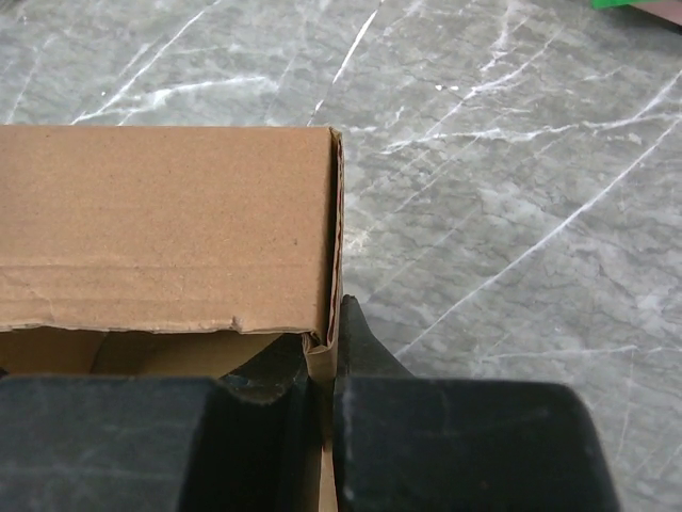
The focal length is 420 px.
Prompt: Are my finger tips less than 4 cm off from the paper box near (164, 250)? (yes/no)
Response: No.

